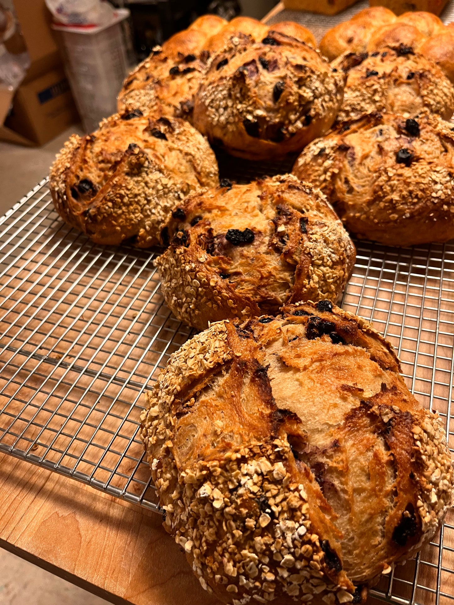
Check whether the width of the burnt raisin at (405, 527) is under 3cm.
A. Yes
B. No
A
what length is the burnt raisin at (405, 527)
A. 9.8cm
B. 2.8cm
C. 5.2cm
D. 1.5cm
B
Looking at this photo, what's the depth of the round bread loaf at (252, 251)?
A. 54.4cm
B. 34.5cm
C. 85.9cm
A
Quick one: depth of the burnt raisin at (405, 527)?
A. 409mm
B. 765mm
A
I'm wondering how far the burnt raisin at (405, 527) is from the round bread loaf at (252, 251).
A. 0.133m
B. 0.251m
B
